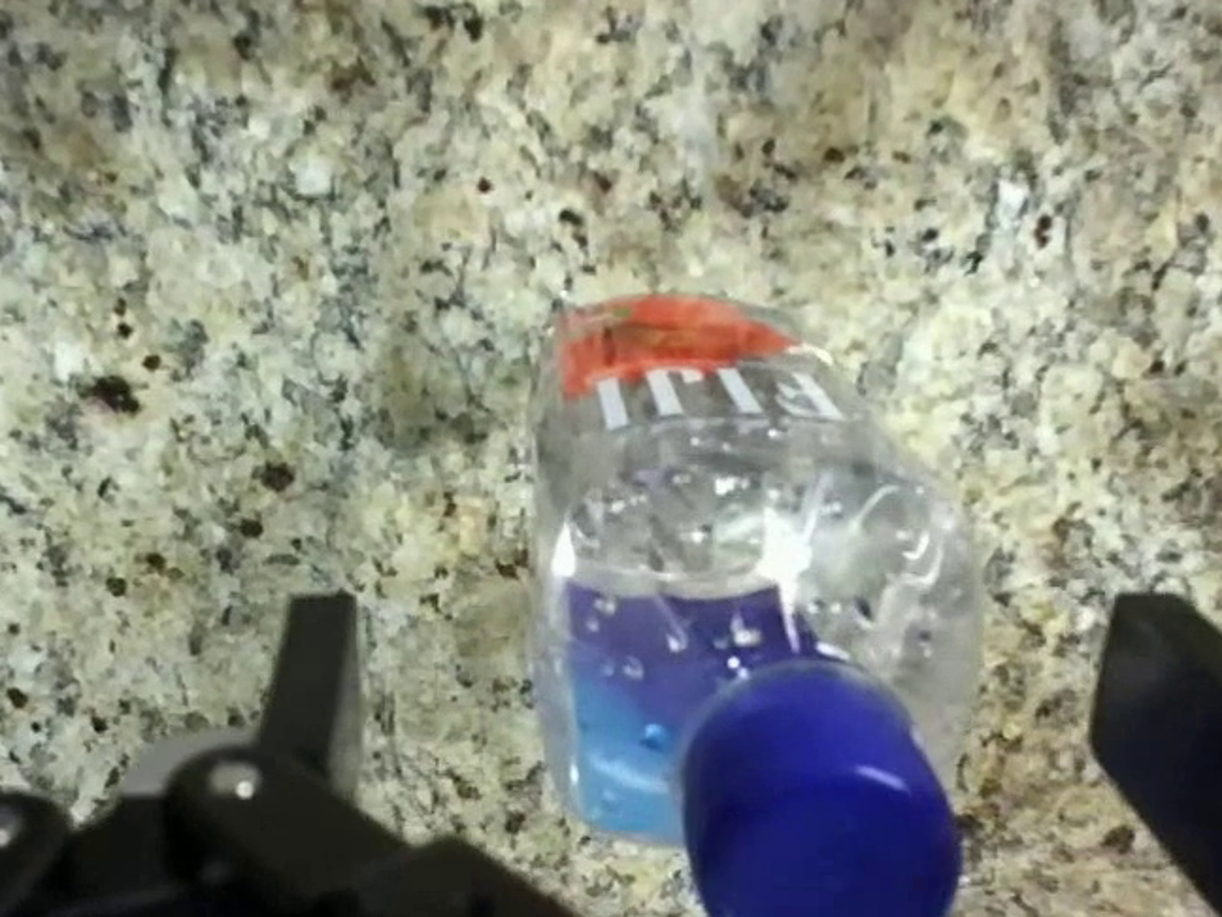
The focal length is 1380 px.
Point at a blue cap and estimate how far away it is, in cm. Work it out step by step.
Position in the image: (821, 806)
Edges: (681, 800), (947, 800)
Span in the image = 947 - 681 = 266 px
Physical span ≈ 3.0 cm
Depth = focal length × physical span / span in the image = 1380 × 3.0 / 266 = 15.6 cm
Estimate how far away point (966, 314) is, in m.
0.31
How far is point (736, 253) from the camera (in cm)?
30.9
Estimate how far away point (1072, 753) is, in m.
0.35
